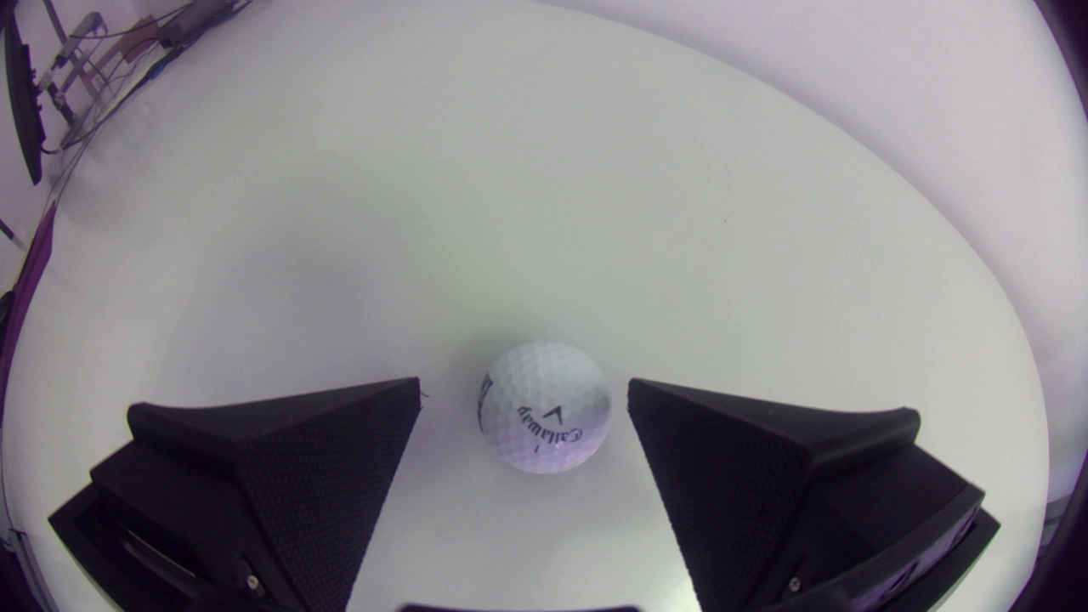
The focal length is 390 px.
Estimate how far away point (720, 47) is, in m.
0.26
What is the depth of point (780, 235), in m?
0.18
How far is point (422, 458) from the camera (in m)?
0.13
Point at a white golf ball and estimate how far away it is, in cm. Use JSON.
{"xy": [546, 408], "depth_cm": 9.8}
